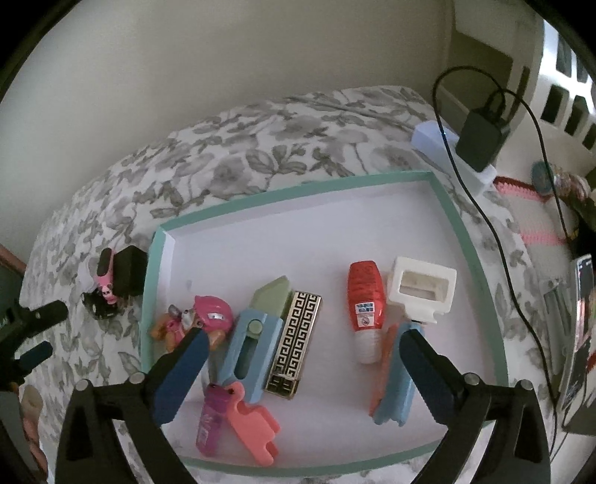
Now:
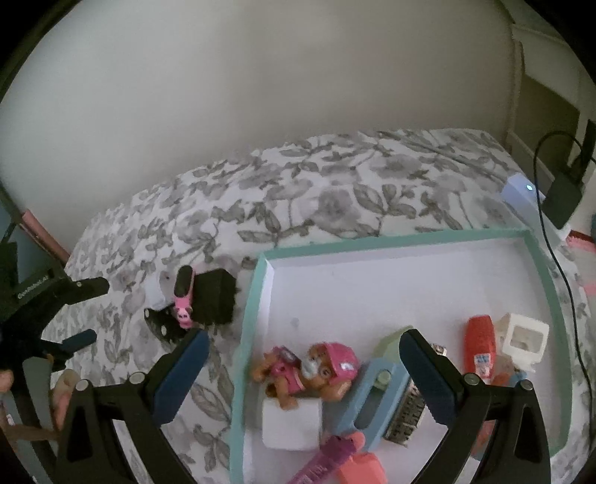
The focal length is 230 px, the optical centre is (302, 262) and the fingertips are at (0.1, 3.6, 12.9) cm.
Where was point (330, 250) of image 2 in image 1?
[215, 213]
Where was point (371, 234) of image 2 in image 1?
[256, 194]
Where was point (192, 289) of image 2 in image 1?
[112, 267]
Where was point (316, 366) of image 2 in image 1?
[191, 318]
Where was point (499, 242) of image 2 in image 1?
[396, 187]
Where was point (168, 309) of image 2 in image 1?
[98, 290]
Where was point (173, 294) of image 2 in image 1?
[96, 275]
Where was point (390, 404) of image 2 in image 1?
[265, 354]
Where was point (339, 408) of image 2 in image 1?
[220, 358]
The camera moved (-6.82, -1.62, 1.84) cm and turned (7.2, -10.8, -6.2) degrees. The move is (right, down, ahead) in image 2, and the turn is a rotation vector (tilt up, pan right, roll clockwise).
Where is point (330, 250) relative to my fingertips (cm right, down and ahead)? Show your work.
Match in image 1: (215, 213)
Lens distortion: too large to triangulate
Estimated depth ≈ 20.9 cm
Right of the camera = (x − centre x) × depth / focal length = (330 − 302) × 20.9 / 230 = 2.5 cm
Down from the camera = (y − centre y) × depth / focal length = (250 − 262) × 20.9 / 230 = -1.1 cm
Offset = (right, down, depth) − fingertips = (2.5, -1.1, 20.9) − (0.1, 3.6, 12.9) = (2.4, -4.7, 8.0) cm
Between the fingers? no
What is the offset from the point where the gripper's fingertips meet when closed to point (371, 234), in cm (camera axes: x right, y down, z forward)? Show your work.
Match in image 1: (256, 194)
Lens distortion: small
With the camera's turn undone = (256, 194) rotated by (-7.2, 10.8, 6.2) degrees = (306, 223)
Shift in x = 306 − 371 = -65 px
Pixels from centre = 306 − 302 = 4 px
Depth = (focal length × move right − pixels from centre × move ahead) / shift = (230 × (-6.82) − 4 × 1.84) / (-65) = (-1568.6 − 7.36) / (-65) = -1575.96 / (-65) = 24.2 cm
Right of the camera ≈ 7.6 cm
Down from the camera ≈ -3.0 cm
Offset = (right, down, depth) − fingertips = (7.6, -3.0, 24.2) − (0.1, 3.6, 12.9) = (7.5, -6.6, 11.3) cm
Between the fingers? no
